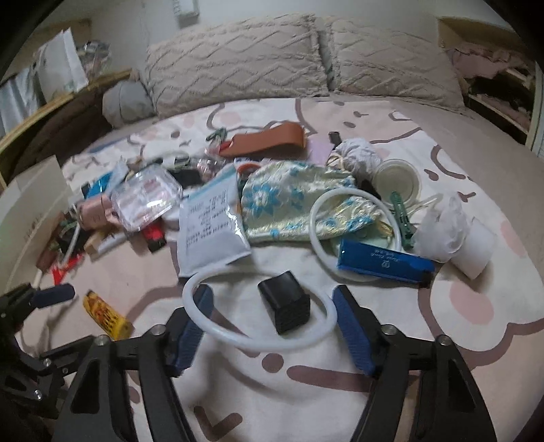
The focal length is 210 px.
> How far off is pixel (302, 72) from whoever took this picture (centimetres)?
around 57.0 centimetres
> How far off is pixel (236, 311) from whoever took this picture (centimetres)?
around 13.0 centimetres
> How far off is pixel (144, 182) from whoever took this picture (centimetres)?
around 20.3 centimetres
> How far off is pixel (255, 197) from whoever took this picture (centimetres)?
around 16.8 centimetres
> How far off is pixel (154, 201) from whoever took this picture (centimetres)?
around 19.1 centimetres
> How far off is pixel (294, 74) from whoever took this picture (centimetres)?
around 57.2 centimetres
